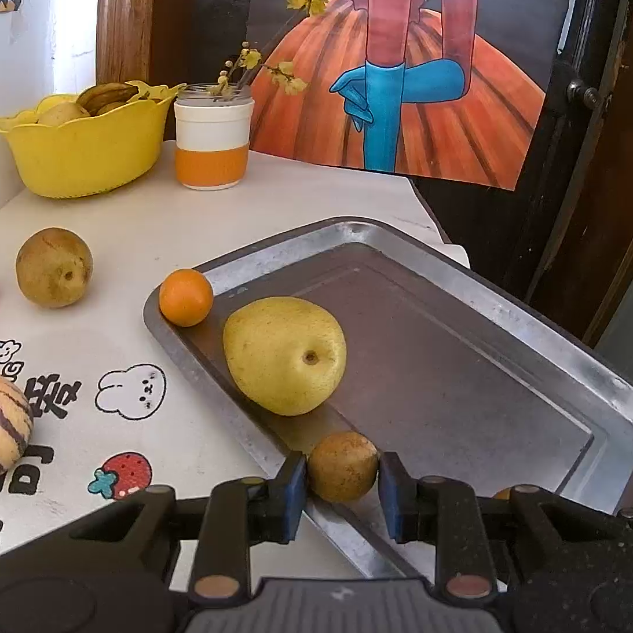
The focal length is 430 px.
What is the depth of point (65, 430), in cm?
18.1
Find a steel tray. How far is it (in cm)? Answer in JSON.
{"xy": [629, 414], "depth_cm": 22.5}
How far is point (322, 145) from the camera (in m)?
0.73
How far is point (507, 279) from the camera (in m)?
1.02
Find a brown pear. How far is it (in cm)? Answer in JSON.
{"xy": [54, 268], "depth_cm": 21.9}
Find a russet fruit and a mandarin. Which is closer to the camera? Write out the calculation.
Russet fruit: pixel (343, 464), depth ≈ 13.7 cm
Mandarin: pixel (186, 297), depth ≈ 23.3 cm
Compare the depths: 13.7 < 23.3
Closer to the camera: russet fruit
